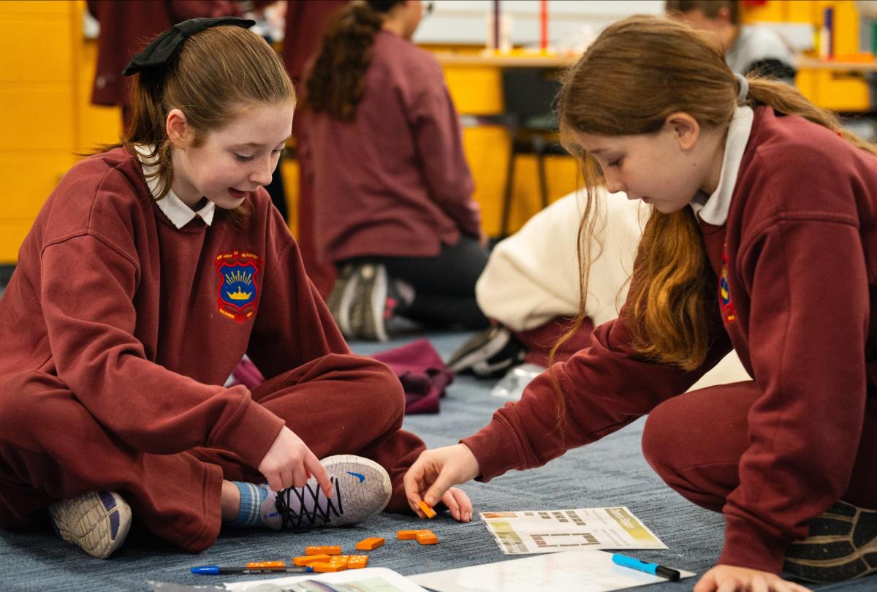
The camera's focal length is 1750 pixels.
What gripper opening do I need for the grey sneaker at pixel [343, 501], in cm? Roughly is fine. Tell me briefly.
The span of the grey sneaker at pixel [343, 501] from edge to edge is 10cm.
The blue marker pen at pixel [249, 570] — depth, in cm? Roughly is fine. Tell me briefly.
From the viewpoint of this photo, the blue marker pen at pixel [249, 570] is 225cm away.
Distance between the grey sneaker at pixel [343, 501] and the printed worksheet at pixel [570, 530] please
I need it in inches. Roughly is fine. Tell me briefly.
The grey sneaker at pixel [343, 501] and the printed worksheet at pixel [570, 530] are 13in apart.
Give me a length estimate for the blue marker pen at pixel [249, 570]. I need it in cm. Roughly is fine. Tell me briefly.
The object referred to as the blue marker pen at pixel [249, 570] is roughly 16cm long.
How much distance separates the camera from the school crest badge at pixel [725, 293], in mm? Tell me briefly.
In this image, the depth of the school crest badge at pixel [725, 293] is roughly 2299mm.
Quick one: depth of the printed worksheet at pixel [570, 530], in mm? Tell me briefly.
The printed worksheet at pixel [570, 530] sits 2429mm from the camera.
